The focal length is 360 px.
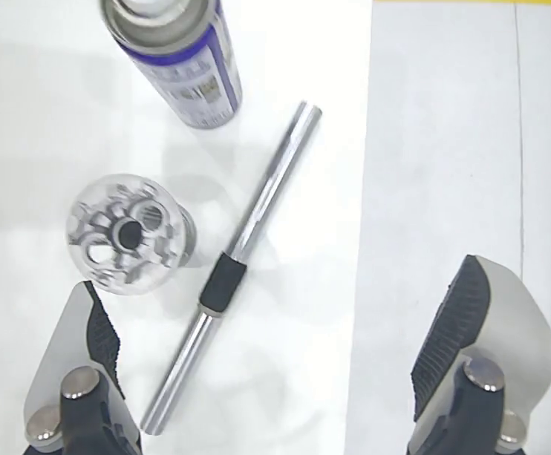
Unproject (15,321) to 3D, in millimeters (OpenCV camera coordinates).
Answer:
(-174, 64, 236)

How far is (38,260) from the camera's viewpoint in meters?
0.23

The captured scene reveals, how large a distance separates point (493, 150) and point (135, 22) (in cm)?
84.0

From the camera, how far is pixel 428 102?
793mm

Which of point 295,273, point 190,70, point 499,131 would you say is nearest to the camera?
point 190,70

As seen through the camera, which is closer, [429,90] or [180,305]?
[180,305]

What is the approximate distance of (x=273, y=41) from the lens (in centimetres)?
23.2

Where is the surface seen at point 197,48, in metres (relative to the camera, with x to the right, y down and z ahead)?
(-0.031, -0.067, 0.142)

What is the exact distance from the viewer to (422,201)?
0.78 m

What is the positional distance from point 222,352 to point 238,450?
0.221ft

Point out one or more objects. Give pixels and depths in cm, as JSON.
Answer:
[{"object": "silver spray can", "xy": [173, 38], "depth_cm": 13.6}]

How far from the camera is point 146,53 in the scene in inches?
5.44

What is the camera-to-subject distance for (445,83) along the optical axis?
794 mm

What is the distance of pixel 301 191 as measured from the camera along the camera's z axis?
0.758 feet

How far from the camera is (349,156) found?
0.23 m

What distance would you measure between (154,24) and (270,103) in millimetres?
107

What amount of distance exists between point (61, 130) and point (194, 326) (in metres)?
0.15

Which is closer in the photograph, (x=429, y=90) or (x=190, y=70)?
(x=190, y=70)
